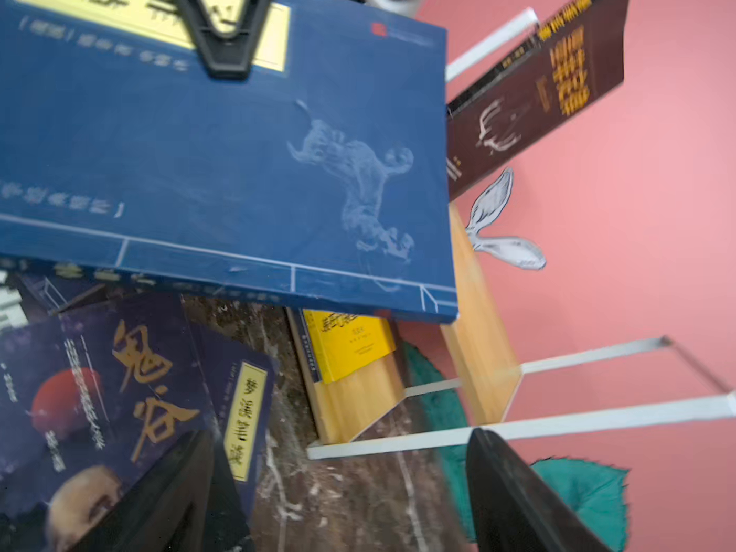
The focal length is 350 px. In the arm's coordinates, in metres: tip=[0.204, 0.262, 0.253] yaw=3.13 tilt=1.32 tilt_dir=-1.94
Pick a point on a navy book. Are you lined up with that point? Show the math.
Navy book: at (41, 415)
Going straight down, the gripper lands at: (21, 503)
Error right in the picture ≈ -0.008 m, ignoring height (the point only appears right of the landing spot because of the viewpoint)
Error up in the picture ≈ 0.041 m
Picture right, in the arm's axes = (cos(yaw), sin(yaw)) = (cos(3.13), sin(3.13)) = (-1.000, 0.012)
Picture up, in the arm's axes = (-sin(yaw), cos(yaw)) = (-0.012, -1.000)
Move = error right × picture right + error up × picture up = -0.008 × (-1.000, 0.012) + 0.041 × (-0.012, -1.000) = (0.008, -0.041) m
New position = tip + move = (0.204, 0.262) + (0.008, -0.041) = (0.212, 0.221) m
Length of the move = √(0.008² + (-0.041)²) = 0.042 m
Lined up (within 0.02 m)? 0.042 ≥ 0.02, so no
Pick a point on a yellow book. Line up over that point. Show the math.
Yellow book: at (349, 340)
Going straight down, the gripper lands at: (21, 503)
Error right in the picture ≈ 0.247 m
Error up in the picture ≈ 0.163 m
Picture right, in the arm's axes = (cos(yaw), sin(yaw)) = (cos(3.13), sin(3.13)) = (-1.000, 0.012)
Picture up, in the arm's axes = (-sin(yaw), cos(yaw)) = (-0.012, -1.000)
Move = error right × picture right + error up × picture up = 0.247 × (-1.000, 0.012) + 0.163 × (-0.012, -1.000) = (-0.249, -0.160) m
New position = tip + move = (0.204, 0.262) + (-0.249, -0.160) = (-0.045, 0.102) m
Length of the move = √((-0.249)² + (-0.160)²) = 0.296 m
Lined up before moving (within 0.02 m)? 0.296 ≥ 0.02, so no
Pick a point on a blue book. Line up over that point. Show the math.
Blue book: at (48, 144)
Going straight down, the gripper lands at: (21, 503)
Error right in the picture ≈ -0.082 m, ignoring height (the point only appears right of the landing spot because of the viewpoint)
Error up in the picture ≈ 0.079 m
Picture right, in the arm's axes = (cos(yaw), sin(yaw)) = (cos(3.13), sin(3.13)) = (-1.000, 0.012)
Picture up, in the arm's axes = (-sin(yaw), cos(yaw)) = (-0.012, -1.000)
Move = error right × picture right + error up × picture up = -0.082 × (-1.000, 0.012) + 0.079 × (-0.012, -1.000) = (0.081, -0.080) m
New position = tip + move = (0.204, 0.262) + (0.081, -0.080) = (0.285, 0.182) m
Length of the move = √(0.081² + (-0.080)²) = 0.114 m
Lined up before moving (within 0.02 m)? 0.114 ≥ 0.02, so no
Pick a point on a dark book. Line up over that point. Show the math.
Dark book: at (562, 70)
Going straight down, the gripper lands at: (21, 503)
Error right in the picture ≈ 0.169 m
Error up in the picture ≈ 0.297 m
Picture right, in the arm's axes = (cos(yaw), sin(yaw)) = (cos(3.13), sin(3.13)) = (-1.000, 0.012)
Picture up, in the arm's axes = (-sin(yaw), cos(yaw)) = (-0.012, -1.000)
Move = error right × picture right + error up × picture up = 0.169 × (-1.000, 0.012) + 0.297 × (-0.012, -1.000) = (-0.173, -0.295) m
New position = tip + move = (0.204, 0.262) + (-0.173, -0.295) = (0.031, -0.033) m
Length of the move = √((-0.173)² + (-0.295)²) = 0.342 m
Lined up before moving (within 0.02 m)? 0.342 ≥ 0.02, so no
